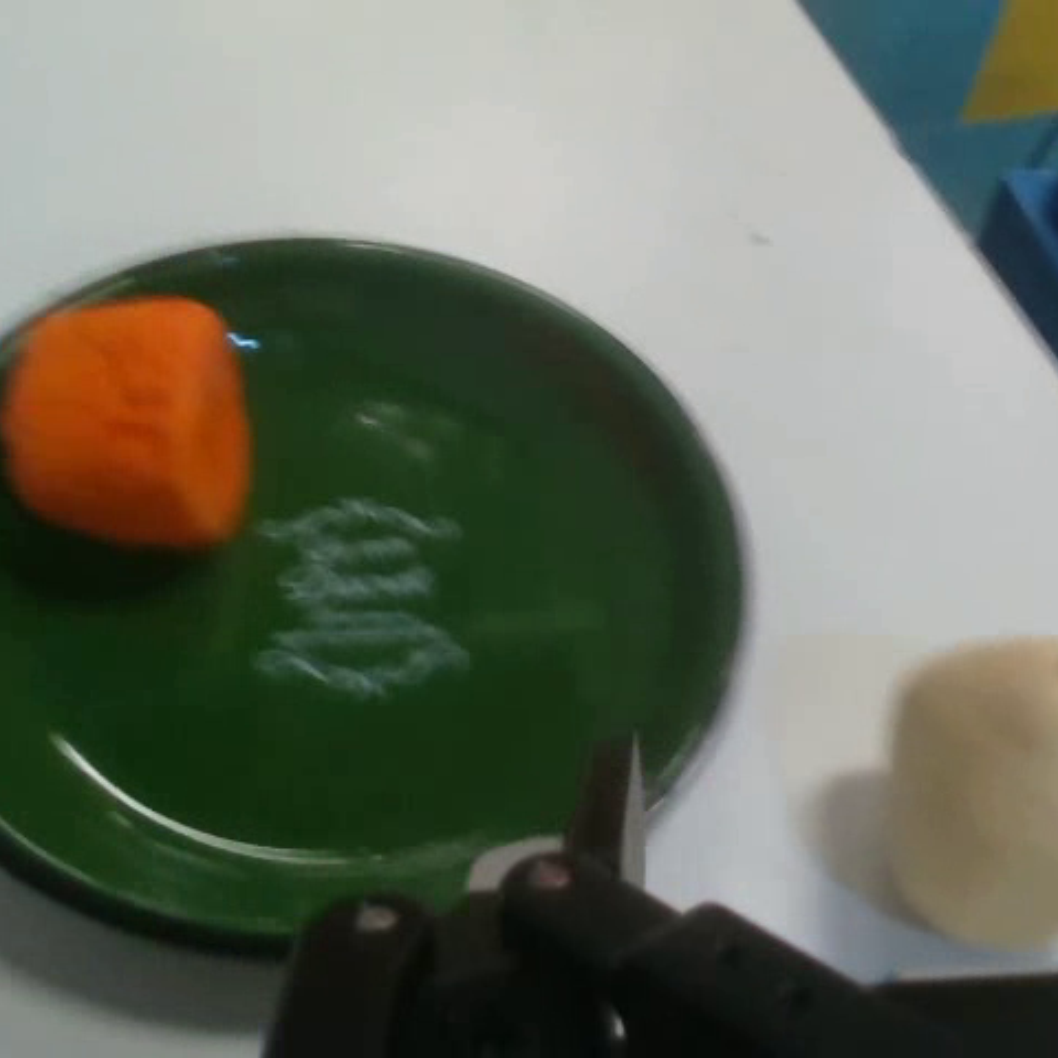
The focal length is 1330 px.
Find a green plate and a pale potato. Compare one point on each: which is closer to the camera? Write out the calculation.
Green plate: pixel (527, 728), depth ≈ 36.1 cm
Pale potato: pixel (1034, 790), depth ≈ 30.3 cm
Depths: 30.3 < 36.1
Closer: pale potato
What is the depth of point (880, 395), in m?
0.476
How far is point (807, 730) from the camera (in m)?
0.387
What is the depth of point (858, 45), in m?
1.159
